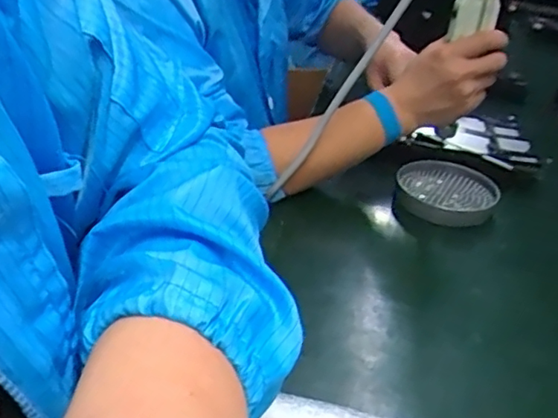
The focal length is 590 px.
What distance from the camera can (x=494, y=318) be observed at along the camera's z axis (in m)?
0.54

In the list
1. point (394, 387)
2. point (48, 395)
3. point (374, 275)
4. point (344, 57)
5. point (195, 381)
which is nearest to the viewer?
point (195, 381)

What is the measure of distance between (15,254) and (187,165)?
11.8 cm

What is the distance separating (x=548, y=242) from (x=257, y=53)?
422 millimetres

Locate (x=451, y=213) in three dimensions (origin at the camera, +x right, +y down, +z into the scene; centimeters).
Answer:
(19.5, 0.5, 66.4)

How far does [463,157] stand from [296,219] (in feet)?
0.90

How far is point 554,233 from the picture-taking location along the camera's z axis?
2.144ft

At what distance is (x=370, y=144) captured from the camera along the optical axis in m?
0.62

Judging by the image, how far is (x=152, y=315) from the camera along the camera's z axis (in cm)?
20.2

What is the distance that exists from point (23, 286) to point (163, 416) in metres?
0.06

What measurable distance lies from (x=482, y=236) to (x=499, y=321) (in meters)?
0.14

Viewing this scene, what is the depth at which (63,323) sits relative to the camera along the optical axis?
0.21 meters

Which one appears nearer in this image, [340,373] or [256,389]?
[256,389]

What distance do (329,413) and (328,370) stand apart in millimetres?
151

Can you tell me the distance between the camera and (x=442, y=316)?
528 millimetres

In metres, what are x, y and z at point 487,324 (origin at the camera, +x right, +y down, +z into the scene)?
(0.185, 0.102, 0.523)

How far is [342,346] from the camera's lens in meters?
0.47

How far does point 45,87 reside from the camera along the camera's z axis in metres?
0.23

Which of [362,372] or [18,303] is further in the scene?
[362,372]

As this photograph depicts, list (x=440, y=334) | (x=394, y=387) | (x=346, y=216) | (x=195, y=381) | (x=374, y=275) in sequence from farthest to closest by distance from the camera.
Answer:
1. (x=346, y=216)
2. (x=374, y=275)
3. (x=440, y=334)
4. (x=394, y=387)
5. (x=195, y=381)

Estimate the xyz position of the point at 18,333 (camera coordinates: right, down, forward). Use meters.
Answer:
(-0.081, 0.039, 0.184)

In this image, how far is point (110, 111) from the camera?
0.27 m

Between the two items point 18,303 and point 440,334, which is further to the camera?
point 440,334
